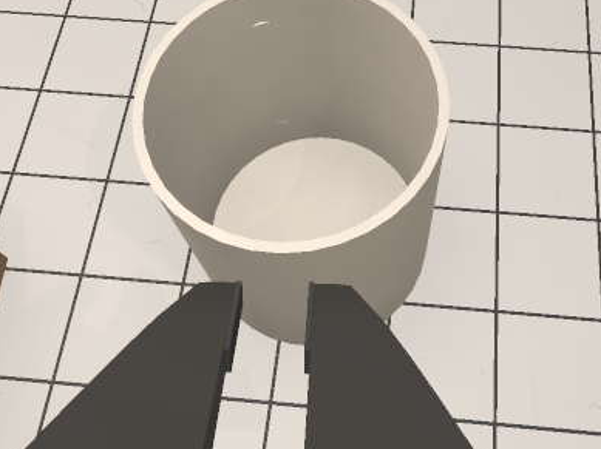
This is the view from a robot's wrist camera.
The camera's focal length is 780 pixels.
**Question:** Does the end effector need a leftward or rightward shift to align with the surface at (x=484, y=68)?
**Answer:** right

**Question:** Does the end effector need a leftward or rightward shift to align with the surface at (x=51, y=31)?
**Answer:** left

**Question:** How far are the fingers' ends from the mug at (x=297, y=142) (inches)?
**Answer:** 8.1 inches

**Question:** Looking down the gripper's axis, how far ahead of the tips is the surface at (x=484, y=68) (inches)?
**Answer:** 8.7 inches

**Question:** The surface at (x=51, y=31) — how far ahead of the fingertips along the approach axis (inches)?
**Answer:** 9.6 inches

